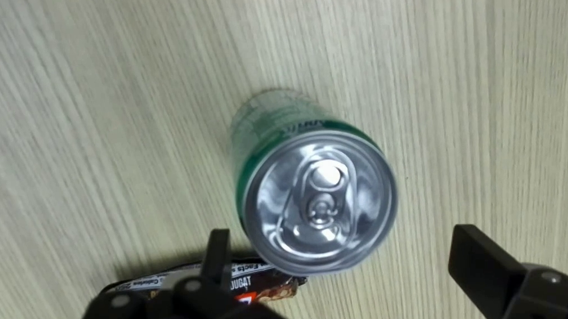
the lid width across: 52 mm
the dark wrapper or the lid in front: the lid
